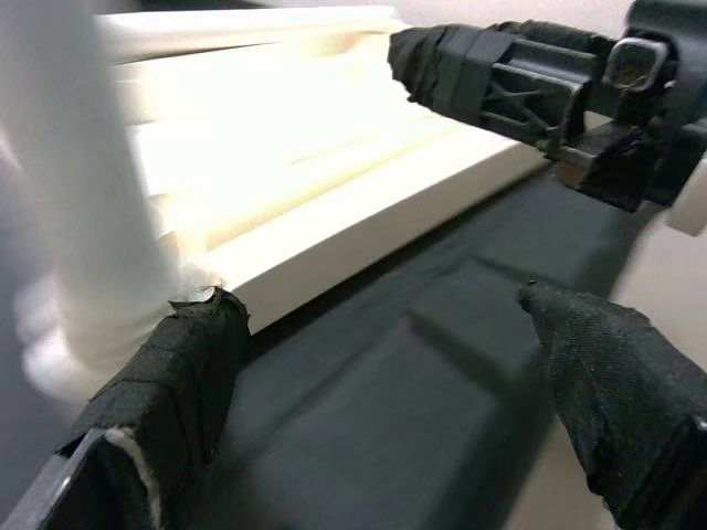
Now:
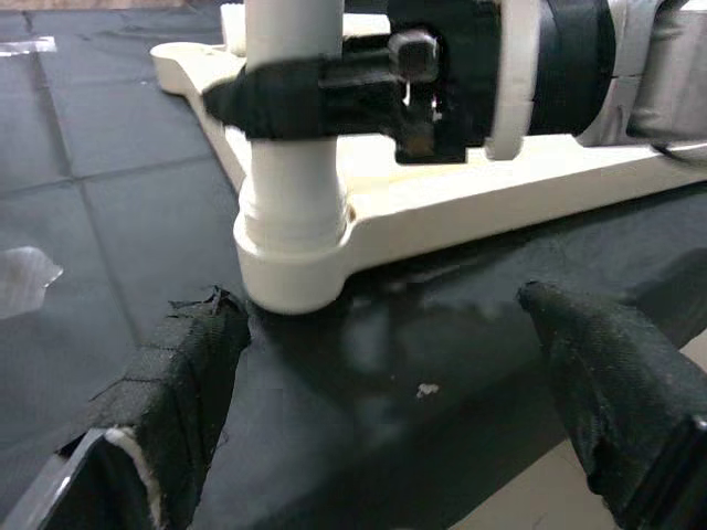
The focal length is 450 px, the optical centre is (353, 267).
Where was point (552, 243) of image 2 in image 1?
[393, 296]
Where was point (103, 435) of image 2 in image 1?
on the gripper
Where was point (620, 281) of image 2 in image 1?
[478, 333]
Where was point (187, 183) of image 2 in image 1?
out of view
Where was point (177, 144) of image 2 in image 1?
out of view
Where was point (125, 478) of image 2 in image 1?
on the gripper
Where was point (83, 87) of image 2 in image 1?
out of view
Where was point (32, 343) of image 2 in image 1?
out of view
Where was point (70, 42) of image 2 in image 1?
out of view
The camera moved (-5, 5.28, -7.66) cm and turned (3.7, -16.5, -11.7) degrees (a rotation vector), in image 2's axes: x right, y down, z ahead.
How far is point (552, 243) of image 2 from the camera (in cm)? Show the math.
Same point in image 1: (393, 296)
Lens distortion: small
Without the rotation = (393, 296) rotated by (-3.7, 16.5, 11.7) degrees = (520, 350)
Shift in y = 350 - 243 = 107 px
Pixels from centre = 350 - 267 = 83 px
Depth = (focal length × move down - pixels from centre × move ahead) / shift = (450 × 5.28 - 83 × (-7.66)) / 107 = (2376 - (-635.78)) / 107 = 3011.78 / 107 = 28.1 cm
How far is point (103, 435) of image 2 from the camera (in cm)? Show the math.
Same point in image 1: it moves with the camera, so can't triangulate
Estimated depth ≈ 5.8 cm
